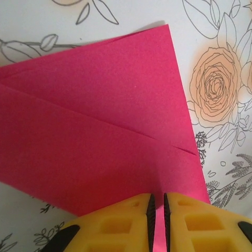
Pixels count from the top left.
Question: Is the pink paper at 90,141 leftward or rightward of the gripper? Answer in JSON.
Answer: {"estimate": "left"}

